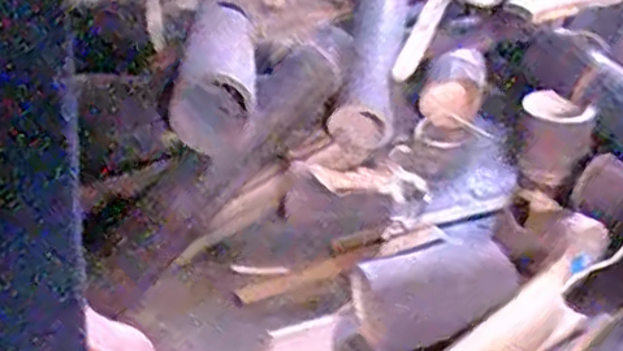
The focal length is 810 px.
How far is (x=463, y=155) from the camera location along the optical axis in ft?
3.200

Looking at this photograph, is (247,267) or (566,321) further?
(247,267)

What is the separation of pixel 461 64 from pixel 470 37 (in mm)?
94

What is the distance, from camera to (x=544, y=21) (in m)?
1.050

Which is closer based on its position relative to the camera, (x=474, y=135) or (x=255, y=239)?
(x=255, y=239)

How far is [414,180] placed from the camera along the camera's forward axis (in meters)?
0.900

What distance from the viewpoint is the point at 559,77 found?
101.1cm

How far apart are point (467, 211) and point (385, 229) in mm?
98

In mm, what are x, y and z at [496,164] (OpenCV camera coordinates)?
(217, -13, 946)

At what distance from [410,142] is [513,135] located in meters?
0.127

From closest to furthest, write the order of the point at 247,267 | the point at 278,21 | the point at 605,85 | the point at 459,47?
the point at 247,267
the point at 605,85
the point at 459,47
the point at 278,21

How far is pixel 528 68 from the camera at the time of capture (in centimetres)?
105.5

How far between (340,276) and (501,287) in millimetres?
166

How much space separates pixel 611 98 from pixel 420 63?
0.885ft

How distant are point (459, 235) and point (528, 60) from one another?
33.3 cm

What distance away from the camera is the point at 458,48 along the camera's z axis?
3.603 ft

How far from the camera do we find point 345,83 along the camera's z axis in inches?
37.98

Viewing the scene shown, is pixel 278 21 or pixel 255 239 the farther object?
pixel 278 21

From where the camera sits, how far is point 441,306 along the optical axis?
724mm

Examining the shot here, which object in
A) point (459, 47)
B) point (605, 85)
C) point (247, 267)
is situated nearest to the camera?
point (247, 267)

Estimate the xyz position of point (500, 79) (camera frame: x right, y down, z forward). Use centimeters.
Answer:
(24.0, -12.2, 102.5)

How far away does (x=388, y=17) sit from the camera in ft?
3.724

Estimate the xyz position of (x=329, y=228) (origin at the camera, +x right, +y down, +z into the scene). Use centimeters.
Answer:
(1.9, 5.5, 85.2)
